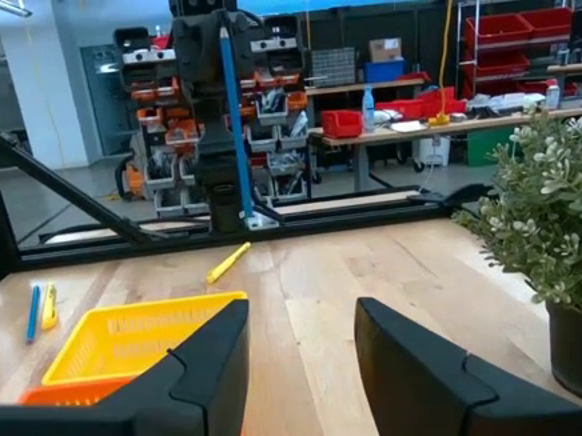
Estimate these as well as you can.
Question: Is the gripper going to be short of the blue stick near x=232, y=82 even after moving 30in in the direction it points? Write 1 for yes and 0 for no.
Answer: 0

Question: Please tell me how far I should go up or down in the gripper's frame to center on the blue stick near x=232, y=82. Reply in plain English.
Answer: The TCP, moving up or down in the end effector's frame to center on the blue stick near x=232, y=82, needs to go 2.1in up.

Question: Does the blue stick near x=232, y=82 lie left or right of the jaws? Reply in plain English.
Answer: Relative to my fingers, the blue stick near x=232, y=82 is on my left.

